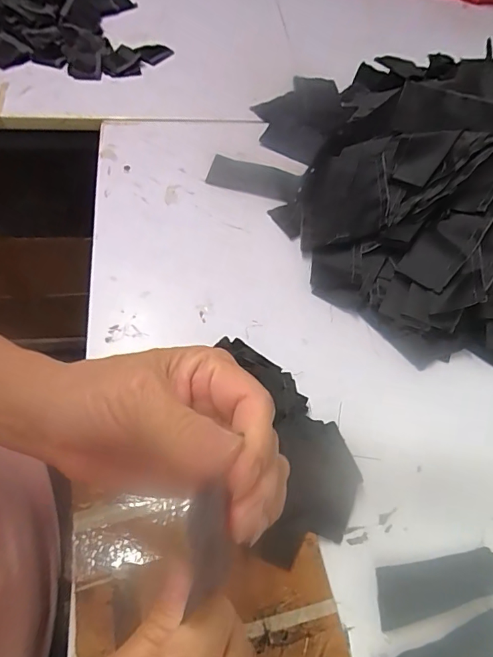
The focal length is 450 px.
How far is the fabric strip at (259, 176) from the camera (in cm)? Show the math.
Edges: (209, 169), (298, 190)
Actual size ≈ 11.8 cm
Size in the image = √((298 - 209)² + (190 - 169)²) = 91 px
Distance = focal length · actual size / size in the image = 450 · 11.8 / 91 = 58.4 cm
